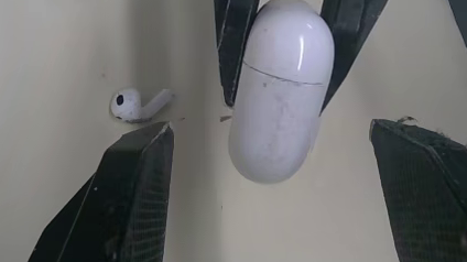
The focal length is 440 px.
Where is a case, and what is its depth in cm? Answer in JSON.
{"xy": [280, 89], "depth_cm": 8.9}
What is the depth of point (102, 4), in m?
0.250
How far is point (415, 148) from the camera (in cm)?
8.0
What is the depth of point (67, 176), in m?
0.195
